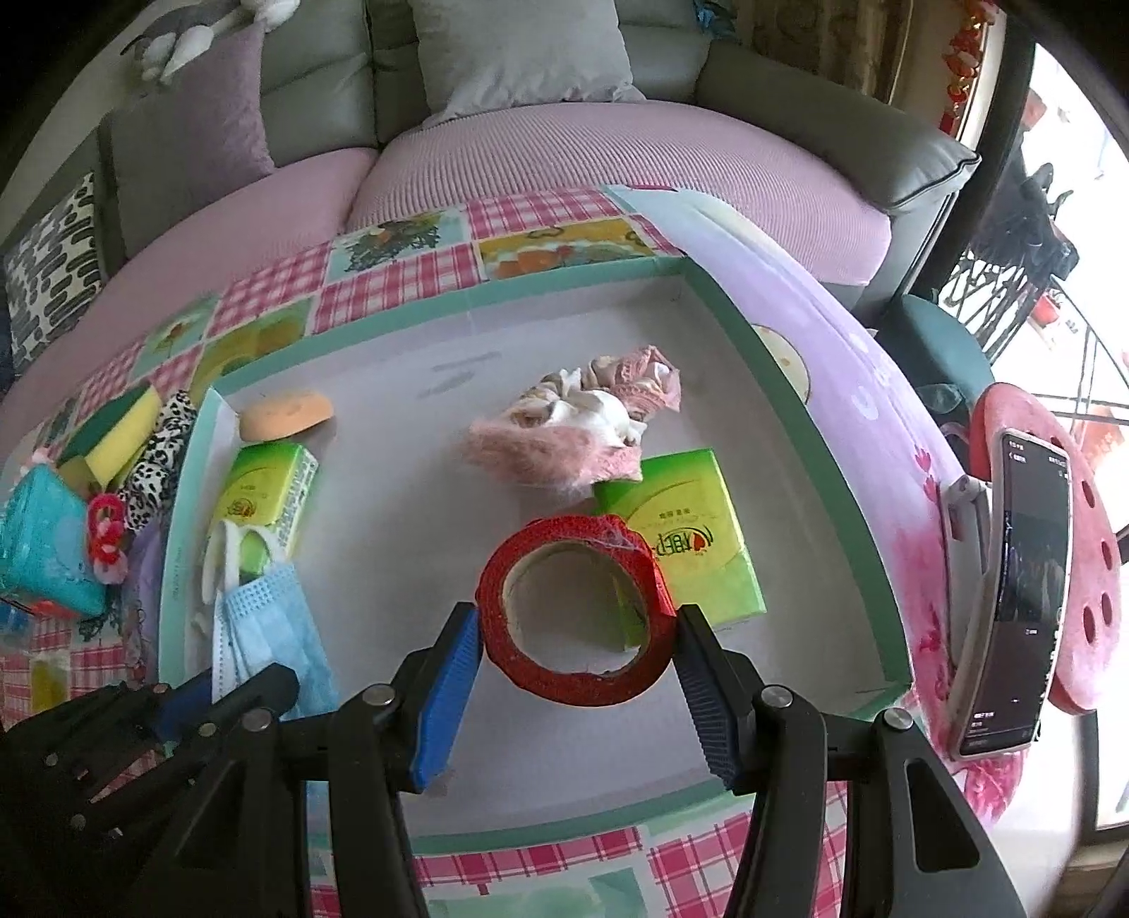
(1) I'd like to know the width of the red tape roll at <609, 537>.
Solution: 2.1 in
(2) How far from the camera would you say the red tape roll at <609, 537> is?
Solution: 4.8 in
